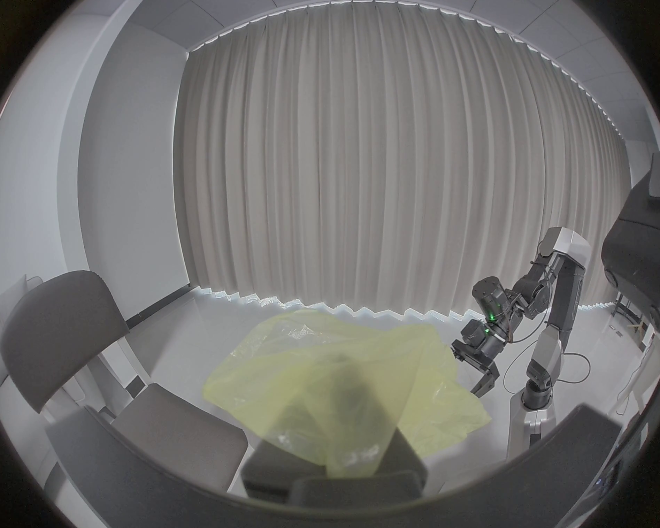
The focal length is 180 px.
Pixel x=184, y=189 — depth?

142.4cm

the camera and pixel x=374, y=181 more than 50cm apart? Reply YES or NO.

YES

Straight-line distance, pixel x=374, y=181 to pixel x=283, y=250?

86.9cm

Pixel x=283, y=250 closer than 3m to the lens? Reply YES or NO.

YES

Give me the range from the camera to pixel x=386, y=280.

136.0cm

